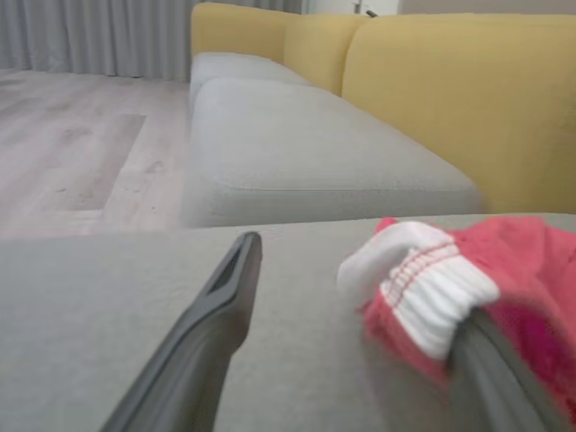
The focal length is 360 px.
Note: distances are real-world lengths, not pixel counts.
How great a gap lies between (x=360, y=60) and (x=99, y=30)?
2694 millimetres

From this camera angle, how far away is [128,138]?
70.56 inches

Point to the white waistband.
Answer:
(435, 296)

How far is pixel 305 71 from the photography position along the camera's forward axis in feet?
6.770

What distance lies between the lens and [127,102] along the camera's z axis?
7.933 feet

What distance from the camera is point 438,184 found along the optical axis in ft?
2.179

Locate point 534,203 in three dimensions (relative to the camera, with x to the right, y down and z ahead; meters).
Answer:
(0.479, -0.025, 0.653)

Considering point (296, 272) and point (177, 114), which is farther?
point (177, 114)

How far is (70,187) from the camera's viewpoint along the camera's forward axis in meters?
1.279

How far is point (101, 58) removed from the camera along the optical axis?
10.582 feet

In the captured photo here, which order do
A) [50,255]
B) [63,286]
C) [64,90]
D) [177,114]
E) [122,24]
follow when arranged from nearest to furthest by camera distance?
[63,286], [50,255], [177,114], [64,90], [122,24]

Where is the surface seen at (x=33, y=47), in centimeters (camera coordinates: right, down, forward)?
(-205.1, -135.9, 308.6)

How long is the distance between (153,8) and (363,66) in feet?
8.345

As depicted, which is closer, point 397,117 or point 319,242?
point 319,242

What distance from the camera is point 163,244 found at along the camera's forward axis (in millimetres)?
341

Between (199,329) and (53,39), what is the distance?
383.6cm

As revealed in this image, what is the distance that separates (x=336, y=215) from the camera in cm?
60.3

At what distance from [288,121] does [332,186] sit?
296mm
